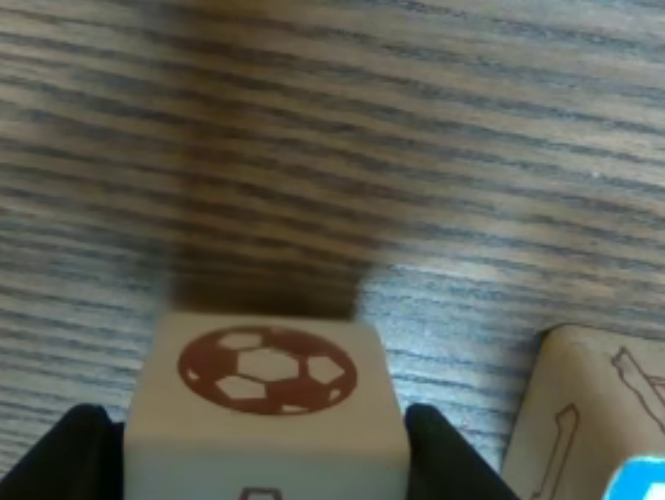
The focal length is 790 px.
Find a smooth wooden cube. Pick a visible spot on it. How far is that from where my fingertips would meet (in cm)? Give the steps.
Where the fingertips would meet: at (225, 450), depth ~ 9.5 cm
Smooth wooden cube: at (265, 440), depth ~ 8.2 cm
Forward = object depth - fingertip depth = 8.2 - 9.5 = -1.3 cm
Right of the fingertips ~ 0.4 cm
Down from the fingertips ~ -0.6 cm
Straight-line distance = sqrt(forward**2 + right**2 + down**2) = sqrt((-1.3)**2 + 0.4**2 + (-0.6)**2) = 1.5 cm
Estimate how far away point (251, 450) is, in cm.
8.2
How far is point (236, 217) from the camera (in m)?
0.116
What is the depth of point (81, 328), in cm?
12.4
